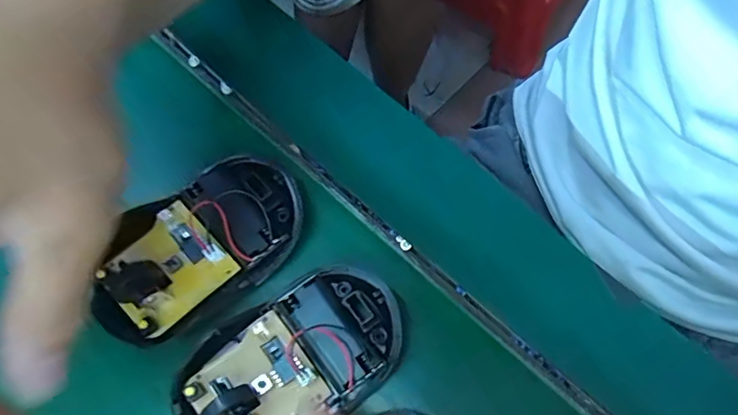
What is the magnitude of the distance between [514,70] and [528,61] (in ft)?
0.12

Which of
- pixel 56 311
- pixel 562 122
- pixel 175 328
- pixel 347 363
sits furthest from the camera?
pixel 562 122

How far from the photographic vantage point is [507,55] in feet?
3.75

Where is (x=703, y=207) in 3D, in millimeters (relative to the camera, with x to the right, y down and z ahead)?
(207, -1, 285)

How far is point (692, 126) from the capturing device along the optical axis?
0.26 metres

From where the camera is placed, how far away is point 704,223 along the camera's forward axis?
0.955 ft

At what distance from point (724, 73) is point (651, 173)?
78 mm

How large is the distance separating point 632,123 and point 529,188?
10.8cm

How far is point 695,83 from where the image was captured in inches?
9.70

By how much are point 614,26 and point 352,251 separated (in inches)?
8.88

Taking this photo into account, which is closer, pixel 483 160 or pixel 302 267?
pixel 302 267

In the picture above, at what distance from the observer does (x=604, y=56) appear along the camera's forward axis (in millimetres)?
326

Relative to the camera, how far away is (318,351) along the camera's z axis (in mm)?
210

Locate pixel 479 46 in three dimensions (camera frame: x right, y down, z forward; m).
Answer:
(0.263, -0.369, 1.179)

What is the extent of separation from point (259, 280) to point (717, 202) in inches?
10.50

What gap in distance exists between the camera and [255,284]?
0.768 ft

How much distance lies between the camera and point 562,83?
375mm

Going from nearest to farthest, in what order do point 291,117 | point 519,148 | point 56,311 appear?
point 56,311 → point 291,117 → point 519,148

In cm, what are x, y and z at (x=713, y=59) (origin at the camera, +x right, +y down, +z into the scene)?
(17.6, -7.6, 24.0)

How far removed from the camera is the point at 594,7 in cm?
34.8

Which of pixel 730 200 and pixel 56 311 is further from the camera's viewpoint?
pixel 730 200

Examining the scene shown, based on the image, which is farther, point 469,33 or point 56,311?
point 469,33

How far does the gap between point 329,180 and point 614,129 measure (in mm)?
195
